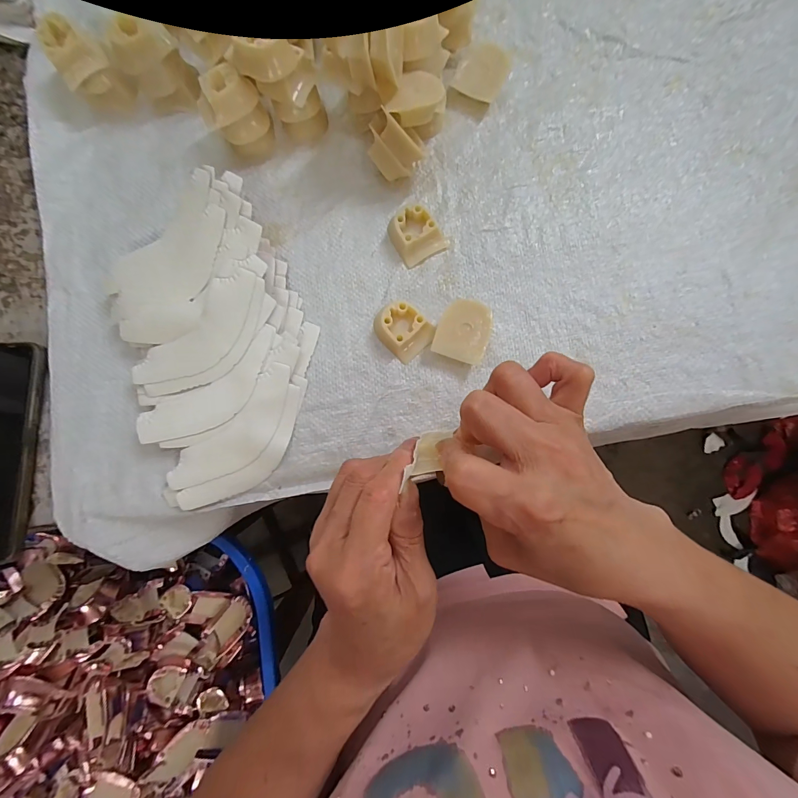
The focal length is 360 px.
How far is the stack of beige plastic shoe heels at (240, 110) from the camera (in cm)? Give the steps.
Edge pixels: (214, 66), (259, 157)
Real size ≈ 8.2 cm
Size in pixels = √((259 - 214)² + (157 - 66)²) = 102 px
Distance = focal length × real size / size in pixels = 360 × 8.2 / 102 = 28.9 cm
